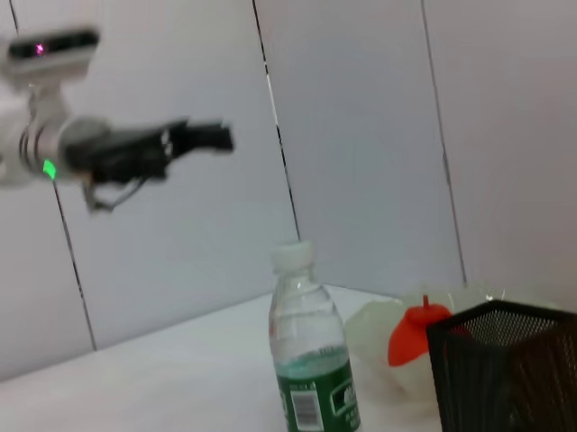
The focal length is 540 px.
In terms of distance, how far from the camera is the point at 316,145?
0.94 metres

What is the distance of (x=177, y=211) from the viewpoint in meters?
0.94

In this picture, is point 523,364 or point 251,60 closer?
point 523,364

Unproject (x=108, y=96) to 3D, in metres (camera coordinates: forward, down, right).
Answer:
(0.883, -0.194, -0.299)

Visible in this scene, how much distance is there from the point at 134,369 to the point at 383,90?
0.52 m

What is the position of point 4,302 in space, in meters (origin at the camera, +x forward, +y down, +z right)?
(0.826, 0.128, -0.434)

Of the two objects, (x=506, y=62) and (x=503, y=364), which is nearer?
(x=503, y=364)

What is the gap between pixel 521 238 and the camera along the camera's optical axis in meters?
0.63

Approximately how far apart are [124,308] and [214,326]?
0.504ft

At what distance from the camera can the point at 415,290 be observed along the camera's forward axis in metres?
0.81

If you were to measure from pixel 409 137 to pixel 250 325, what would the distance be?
1.234ft

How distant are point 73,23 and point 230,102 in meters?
0.28

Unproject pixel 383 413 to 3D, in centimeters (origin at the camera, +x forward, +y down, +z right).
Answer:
(50.4, 18.0, 8.1)

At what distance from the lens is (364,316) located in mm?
622

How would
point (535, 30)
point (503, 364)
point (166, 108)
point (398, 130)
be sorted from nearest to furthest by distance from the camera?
point (503, 364)
point (535, 30)
point (398, 130)
point (166, 108)

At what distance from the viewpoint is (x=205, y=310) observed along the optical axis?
97.4 centimetres

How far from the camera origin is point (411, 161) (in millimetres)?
757

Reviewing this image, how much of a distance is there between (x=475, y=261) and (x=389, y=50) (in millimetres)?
304

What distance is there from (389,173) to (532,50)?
278mm

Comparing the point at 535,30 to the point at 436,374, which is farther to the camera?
the point at 535,30

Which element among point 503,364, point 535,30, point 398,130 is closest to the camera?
point 503,364

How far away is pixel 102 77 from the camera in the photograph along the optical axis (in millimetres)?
878

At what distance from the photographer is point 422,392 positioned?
0.50m
